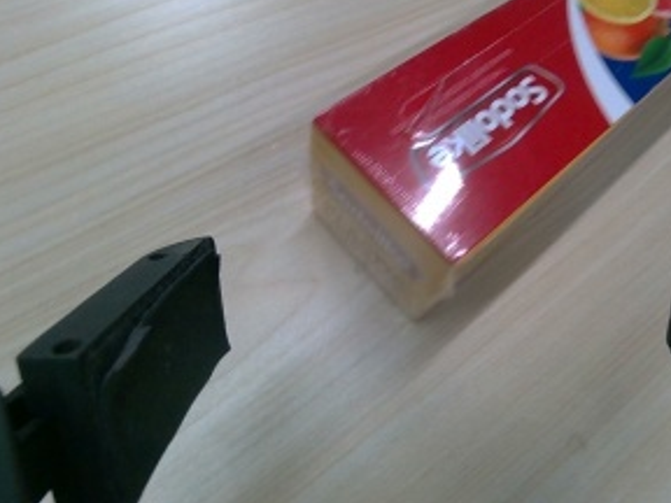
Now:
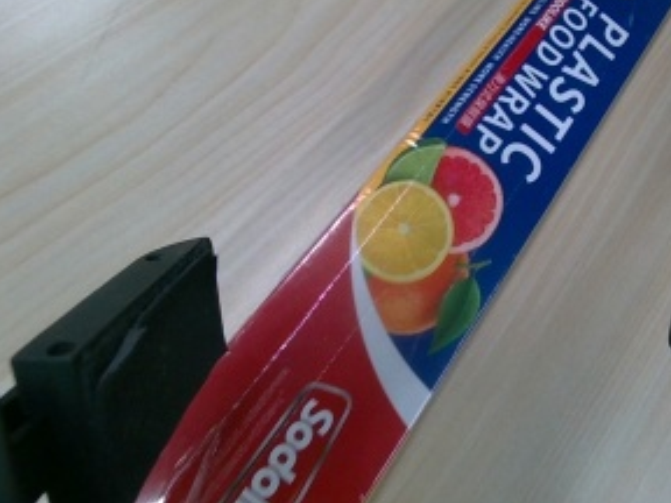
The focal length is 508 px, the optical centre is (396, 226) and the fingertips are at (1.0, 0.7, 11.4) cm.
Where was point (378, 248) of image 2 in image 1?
out of view
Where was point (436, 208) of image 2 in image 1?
out of view
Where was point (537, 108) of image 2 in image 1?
out of view
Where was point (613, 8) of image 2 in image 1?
out of view
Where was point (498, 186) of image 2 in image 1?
out of view
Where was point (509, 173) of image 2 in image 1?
out of view
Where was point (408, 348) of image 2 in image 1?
[614, 68]
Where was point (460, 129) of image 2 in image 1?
out of view
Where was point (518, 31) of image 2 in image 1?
out of view
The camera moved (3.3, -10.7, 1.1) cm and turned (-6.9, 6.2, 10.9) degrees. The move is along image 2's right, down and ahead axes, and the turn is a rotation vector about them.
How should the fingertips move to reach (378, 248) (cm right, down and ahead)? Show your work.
Same point in image 1: out of view, so can't triangulate
Estimated depth: about 14.1 cm
Right of the camera = (x - centre x) * depth / focal length = (378 - 396) * 14.1 / 508 = -0.5 cm
Down from the camera = (y - centre y) * depth / focal length = (248 - 226) * 14.1 / 508 = 0.6 cm
From the fingertips = (right, down, depth) - fingertips = (-0.5, 0.6, 14.1) - (1.0, 0.7, 11.4) = (-1.5, -0.1, 2.7) cm
Would closing now pinch that exact spot? no
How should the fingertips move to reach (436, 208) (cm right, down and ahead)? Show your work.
Same point in image 1: out of view, so can't triangulate
Estimated depth: about 14.8 cm
Right of the camera = (x - centre x) * depth / focal length = (436 - 396) * 14.8 / 508 = 1.2 cm
Down from the camera = (y - centre y) * depth / focal length = (208 - 226) * 14.8 / 508 = -0.5 cm
From the fingertips = (right, down, depth) - fingertips = (1.2, -0.5, 14.8) - (1.0, 0.7, 11.4) = (0.2, -1.2, 3.4) cm
Would closing now pinch that exact spot? no
